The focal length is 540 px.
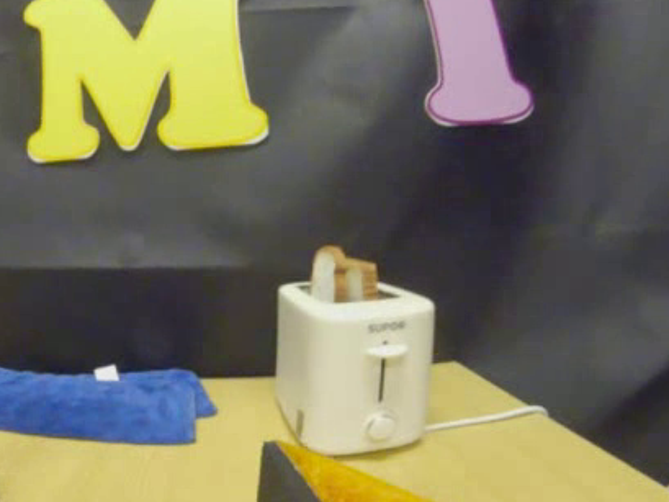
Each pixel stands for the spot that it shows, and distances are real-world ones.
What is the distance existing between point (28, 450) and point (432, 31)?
0.75m

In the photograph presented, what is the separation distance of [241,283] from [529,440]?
44.4 cm

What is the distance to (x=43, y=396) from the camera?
0.56 meters

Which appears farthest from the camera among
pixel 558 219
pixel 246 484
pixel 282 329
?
pixel 558 219

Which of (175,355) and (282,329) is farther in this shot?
(175,355)

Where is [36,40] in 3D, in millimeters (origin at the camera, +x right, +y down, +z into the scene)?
(-443, -399, 707)

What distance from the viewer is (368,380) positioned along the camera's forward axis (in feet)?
1.58

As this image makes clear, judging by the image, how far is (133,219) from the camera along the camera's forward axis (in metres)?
0.71

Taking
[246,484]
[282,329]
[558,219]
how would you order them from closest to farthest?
[246,484], [282,329], [558,219]

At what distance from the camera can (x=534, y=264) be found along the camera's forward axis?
29.18 inches

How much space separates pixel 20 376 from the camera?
60.6cm

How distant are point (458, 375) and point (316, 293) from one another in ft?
0.94

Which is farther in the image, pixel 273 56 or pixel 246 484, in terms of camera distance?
pixel 273 56

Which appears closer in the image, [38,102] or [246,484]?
[246,484]

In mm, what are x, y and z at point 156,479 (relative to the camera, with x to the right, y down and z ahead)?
(-142, 233, 422)

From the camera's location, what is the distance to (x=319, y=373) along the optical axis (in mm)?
498

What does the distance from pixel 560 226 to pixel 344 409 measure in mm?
450

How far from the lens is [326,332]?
492mm

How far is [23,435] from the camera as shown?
18.49 inches

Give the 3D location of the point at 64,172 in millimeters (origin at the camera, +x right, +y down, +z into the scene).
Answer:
(-386, -137, 708)

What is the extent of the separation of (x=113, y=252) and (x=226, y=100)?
29.3 centimetres

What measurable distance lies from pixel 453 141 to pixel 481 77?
0.347 ft

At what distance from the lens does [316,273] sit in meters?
0.65
